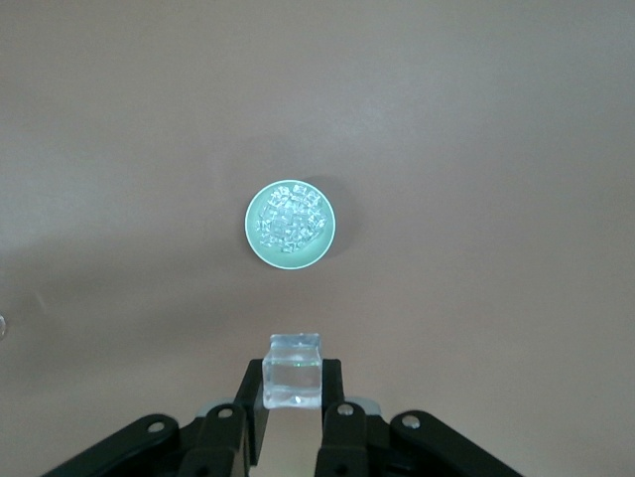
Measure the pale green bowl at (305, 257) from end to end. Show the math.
Real span ≈ 13.5 cm
Endpoints: (245, 224), (334, 224)
Span in pixels = 334 - 245 = 89 px
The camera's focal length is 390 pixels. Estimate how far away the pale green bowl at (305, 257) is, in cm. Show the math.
Depth = focal length * real span / span in pixels = 390 * 13.5 / 89 = 59.2 cm
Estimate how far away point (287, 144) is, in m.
0.60
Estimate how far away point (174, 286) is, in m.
0.64
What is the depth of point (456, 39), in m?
0.57
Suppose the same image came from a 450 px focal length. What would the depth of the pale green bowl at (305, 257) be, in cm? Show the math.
Depth = focal length * real span / span in pixels = 450 * 13.5 / 89 = 68.3 cm
